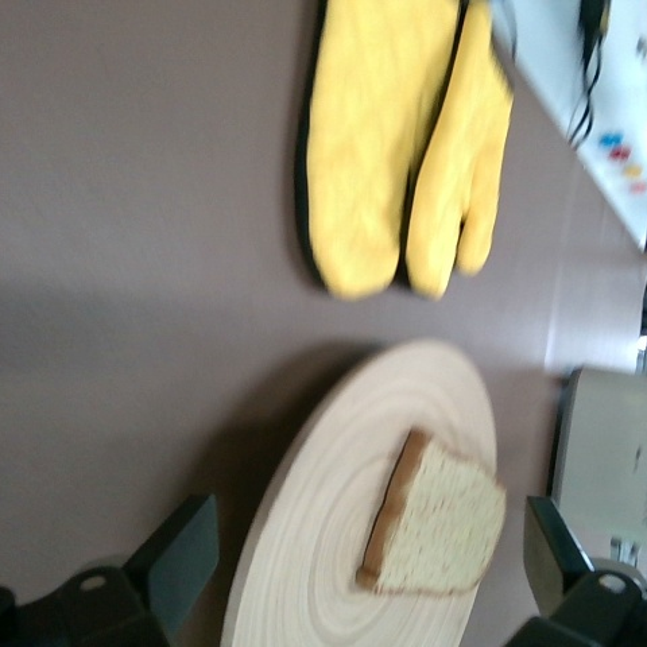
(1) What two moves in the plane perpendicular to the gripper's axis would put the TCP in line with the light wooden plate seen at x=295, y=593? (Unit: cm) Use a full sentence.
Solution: To center the light wooden plate seen at x=295, y=593 on the tool axis, the gripper moves 5.0 cm left and 9.7 cm down.
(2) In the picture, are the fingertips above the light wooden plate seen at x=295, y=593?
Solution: Yes.
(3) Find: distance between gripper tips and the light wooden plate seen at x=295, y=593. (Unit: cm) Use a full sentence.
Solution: The light wooden plate seen at x=295, y=593 is located 16.1 cm from the end effector's fingertips.
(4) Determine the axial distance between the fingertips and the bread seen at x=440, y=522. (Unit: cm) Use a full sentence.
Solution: The fingertips would come level with the bread seen at x=440, y=522 after a forward move of 22.5 cm.
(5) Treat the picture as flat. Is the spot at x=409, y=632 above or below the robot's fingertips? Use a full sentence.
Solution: In the picture, the spot at x=409, y=632 is below the robot's fingertips.
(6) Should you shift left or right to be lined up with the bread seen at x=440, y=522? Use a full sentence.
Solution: With respect to the fingers, the bread seen at x=440, y=522 is located on the right.
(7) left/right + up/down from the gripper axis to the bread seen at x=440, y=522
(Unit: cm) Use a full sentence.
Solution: The alignment correction needed for the bread seen at x=440, y=522 in the gripper's frame is 3.8 cm right and 10.5 cm down.
